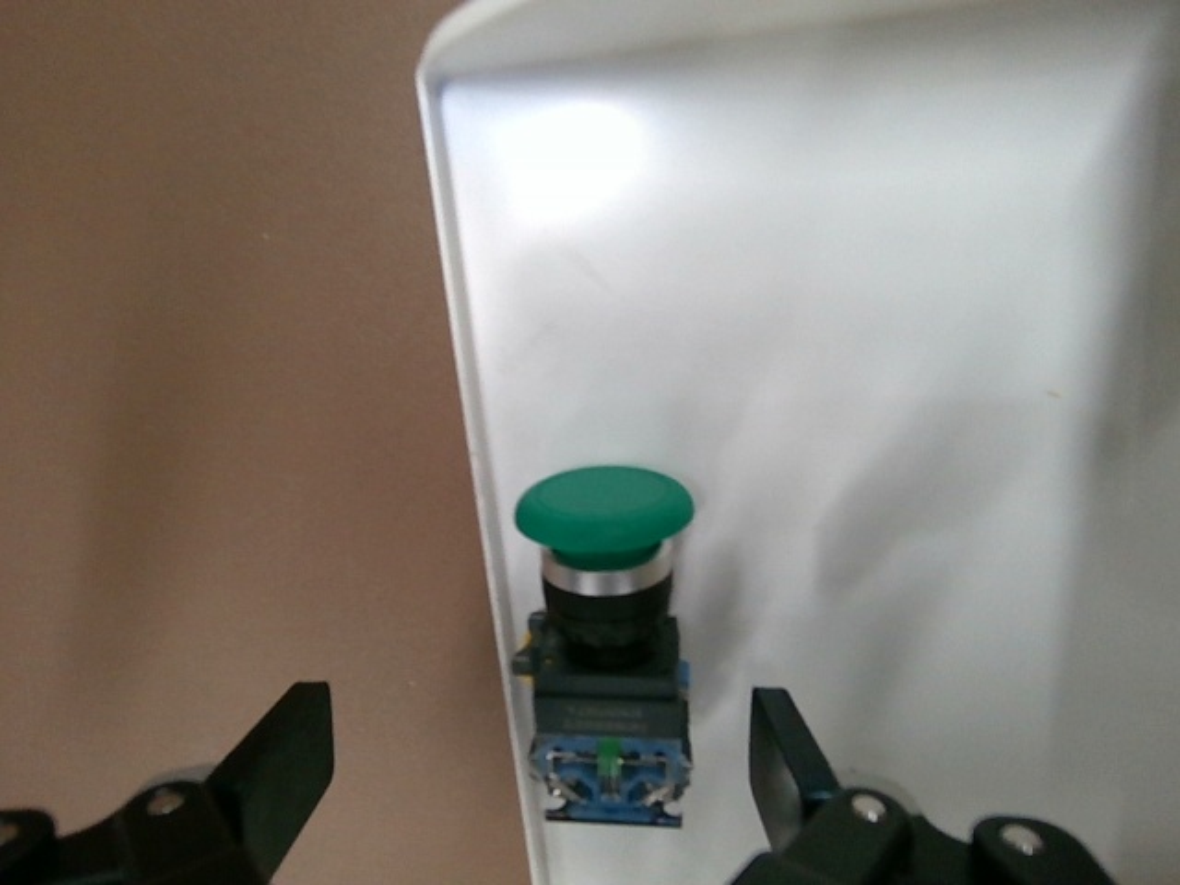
> Actual length of the small green-capped push button seen at 603,517, please.
A: 0.04 meters
B: 0.08 meters
A
> From the camera, how far is the small green-capped push button seen at 603,517?
A: 0.22 meters
B: 0.32 meters
C: 0.11 meters
D: 0.15 meters
D
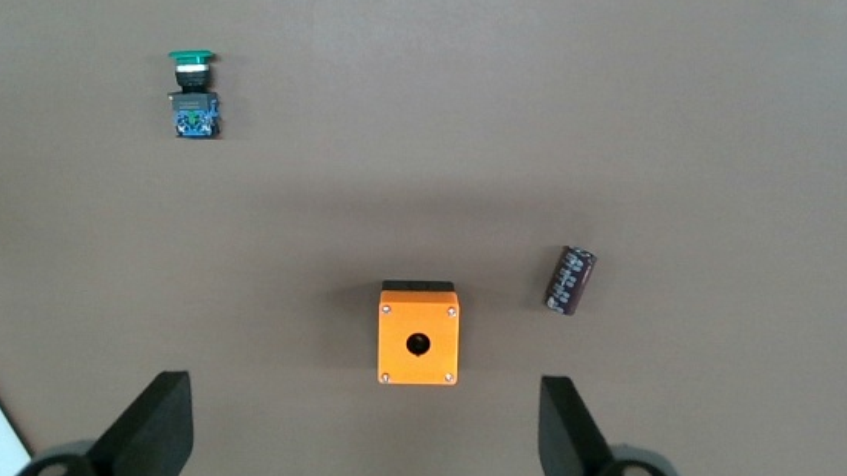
> From the camera, how far is the orange box seen at 418,310?
A: 0.28 meters
B: 0.53 meters
B
